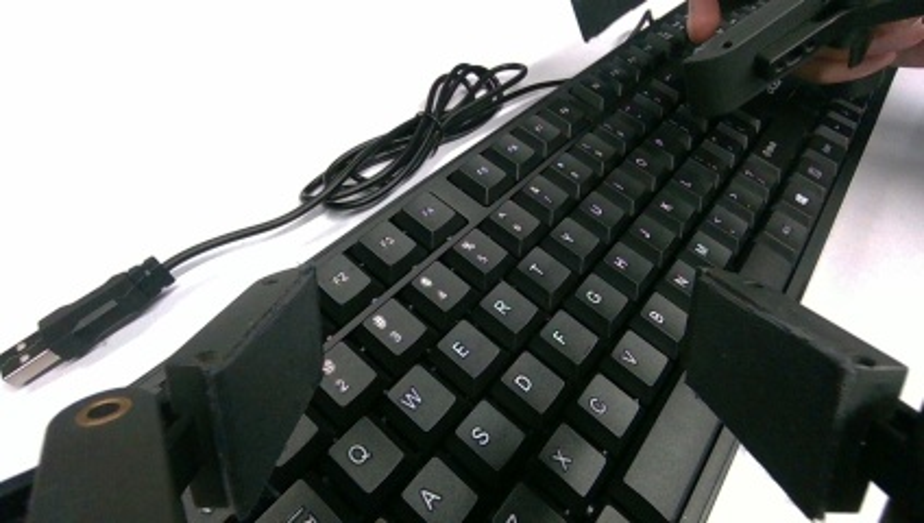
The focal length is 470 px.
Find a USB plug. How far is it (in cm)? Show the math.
Pixel: (86, 321)
Edge pixels: (72, 304), (97, 342)
Size in pixels = √((97 − 72)² + (342 − 304)²) = 45 px
Actual size ≈ 1.3 cm
Depth = focal length × actual size ÷ size in pixels = 470 × 1.3 ÷ 45 = 13.6 cm
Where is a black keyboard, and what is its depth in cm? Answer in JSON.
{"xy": [504, 408], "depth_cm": 12.7}
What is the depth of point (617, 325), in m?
0.147
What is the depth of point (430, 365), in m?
0.132
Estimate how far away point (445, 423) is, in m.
0.120
